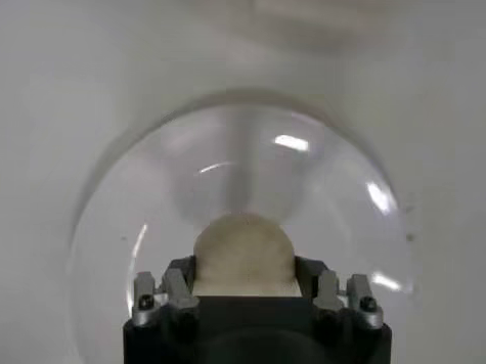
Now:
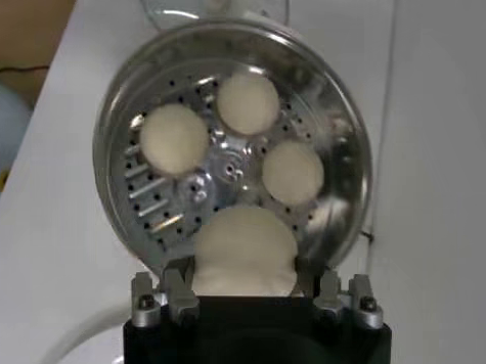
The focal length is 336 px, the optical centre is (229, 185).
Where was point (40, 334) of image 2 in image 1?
[69, 153]
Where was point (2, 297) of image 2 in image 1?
[2, 104]
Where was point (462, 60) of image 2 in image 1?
out of view
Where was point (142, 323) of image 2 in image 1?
on the gripper
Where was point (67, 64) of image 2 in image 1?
out of view
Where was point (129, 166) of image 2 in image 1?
out of view
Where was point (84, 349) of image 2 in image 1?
[136, 160]
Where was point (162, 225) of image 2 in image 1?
out of view
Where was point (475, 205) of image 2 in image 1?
out of view
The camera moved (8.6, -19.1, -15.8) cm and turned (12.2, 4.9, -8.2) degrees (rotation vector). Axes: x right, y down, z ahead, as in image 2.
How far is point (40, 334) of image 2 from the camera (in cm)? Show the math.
Match in image 1: (69, 153)
Lens distortion: small
Without the rotation = (69, 153) rotated by (-12.2, -4.9, 8.2) degrees = (34, 199)
Shift in y = 199 - 334 = -135 px
Pixels from centre = 199 - 185 = 14 px
Depth = (focal length * move down - pixels from centre * move ahead) / shift = (336 * (-19.1) - 14 * (-15.8)) / (-135) = (-6417.6 - (-221.2)) / (-135) = -6196.4 / (-135) = 45.9 cm
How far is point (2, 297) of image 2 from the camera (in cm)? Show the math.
Match in image 1: (2, 104)
Lens distortion: small
Without the rotation = (2, 104) rotated by (-12.2, -4.9, 8.2) degrees = (-23, 140)
Shift in y = 140 - 297 = -157 px
Pixels from centre = 140 - 185 = -45 px
Depth = (focal length * move down - pixels from centre * move ahead) / shift = (336 * (-19.1) - (-45) * (-15.8)) / (-157) = (-6417.6 - 711) / (-157) = -7128.6 / (-157) = 45.4 cm
